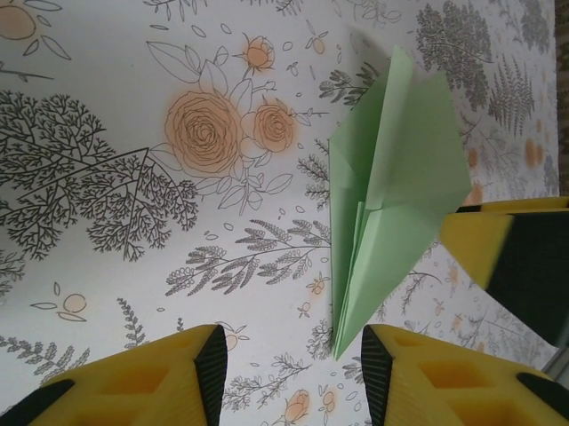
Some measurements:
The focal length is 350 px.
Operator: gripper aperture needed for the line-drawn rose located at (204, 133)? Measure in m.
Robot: roughly 0.039 meters
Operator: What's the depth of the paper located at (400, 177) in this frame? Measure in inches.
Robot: roughly 8.5 inches
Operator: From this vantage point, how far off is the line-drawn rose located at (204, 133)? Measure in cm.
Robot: roughly 16.5 centimeters
